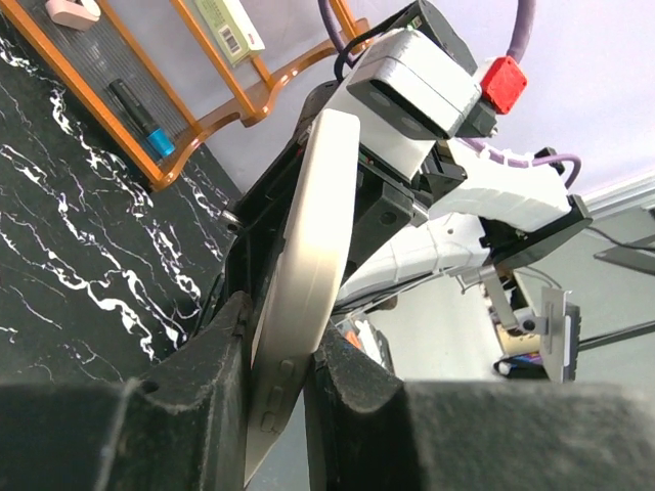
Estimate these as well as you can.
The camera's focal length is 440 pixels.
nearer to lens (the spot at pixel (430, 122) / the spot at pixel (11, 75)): The spot at pixel (430, 122)
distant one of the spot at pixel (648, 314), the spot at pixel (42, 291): The spot at pixel (648, 314)
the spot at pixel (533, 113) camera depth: 28.3 inches
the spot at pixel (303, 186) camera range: 4.0 inches
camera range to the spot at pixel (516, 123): 28.7 inches
